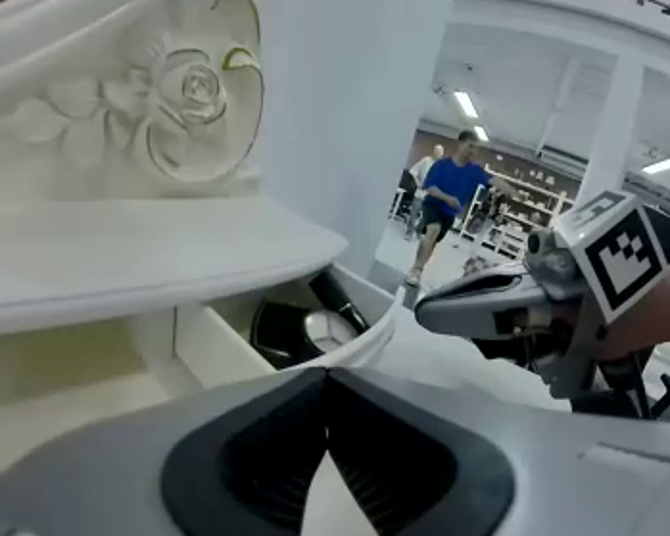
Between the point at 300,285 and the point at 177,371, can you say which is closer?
the point at 177,371

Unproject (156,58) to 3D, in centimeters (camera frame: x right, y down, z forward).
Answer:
(-13.4, -15.3, 16.0)

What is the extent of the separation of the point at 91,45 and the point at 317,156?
12.63 inches

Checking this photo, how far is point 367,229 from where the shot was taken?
72.8 centimetres

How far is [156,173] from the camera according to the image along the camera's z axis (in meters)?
0.213

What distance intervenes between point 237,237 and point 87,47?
6.74 inches

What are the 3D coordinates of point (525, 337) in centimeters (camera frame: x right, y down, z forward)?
(15.6, 6.1, 21.7)

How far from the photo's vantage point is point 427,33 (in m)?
0.528

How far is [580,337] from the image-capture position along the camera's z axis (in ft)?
0.613

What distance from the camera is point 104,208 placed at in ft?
0.588

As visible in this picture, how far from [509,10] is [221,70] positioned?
10.708 feet

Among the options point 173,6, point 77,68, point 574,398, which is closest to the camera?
point 77,68

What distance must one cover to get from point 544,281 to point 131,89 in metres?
0.345

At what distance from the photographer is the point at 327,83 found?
1.124 feet

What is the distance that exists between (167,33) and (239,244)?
0.175 metres

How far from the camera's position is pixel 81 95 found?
0.136 m

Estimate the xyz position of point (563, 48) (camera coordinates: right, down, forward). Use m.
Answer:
(2.179, -1.961, 1.830)

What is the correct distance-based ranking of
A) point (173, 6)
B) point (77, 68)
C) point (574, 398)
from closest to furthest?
point (77, 68), point (173, 6), point (574, 398)

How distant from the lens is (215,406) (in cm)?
7.6

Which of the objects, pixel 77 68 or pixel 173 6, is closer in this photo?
pixel 77 68

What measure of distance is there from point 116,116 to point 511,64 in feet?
13.783

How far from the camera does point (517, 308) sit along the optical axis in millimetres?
203

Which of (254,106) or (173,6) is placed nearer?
(173,6)
